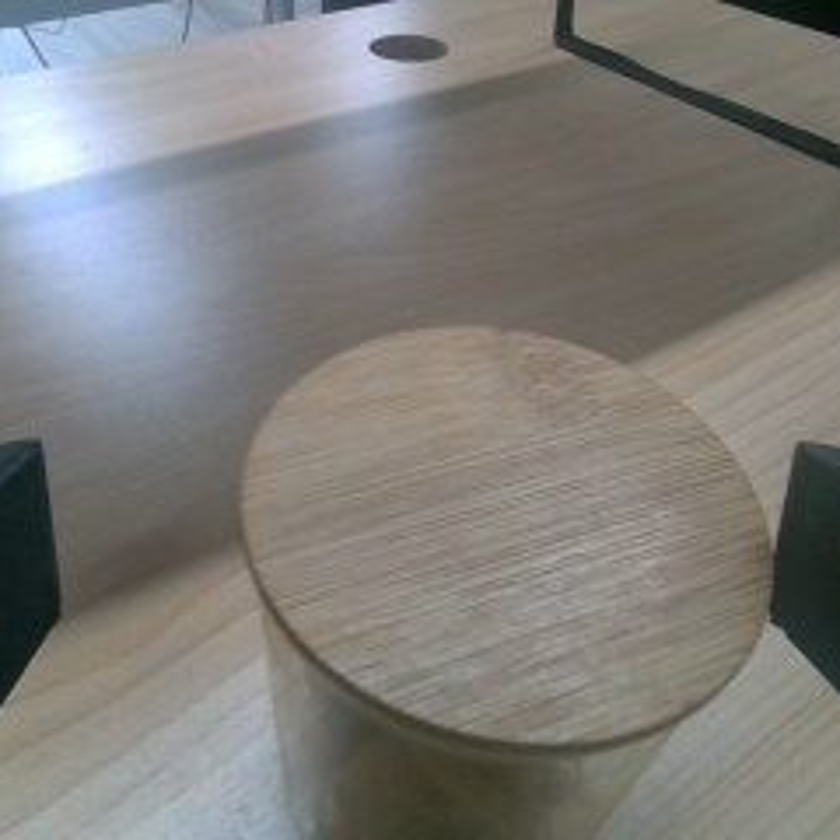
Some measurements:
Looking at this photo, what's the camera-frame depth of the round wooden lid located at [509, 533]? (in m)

0.094 meters

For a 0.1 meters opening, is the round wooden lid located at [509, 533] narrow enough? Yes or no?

yes

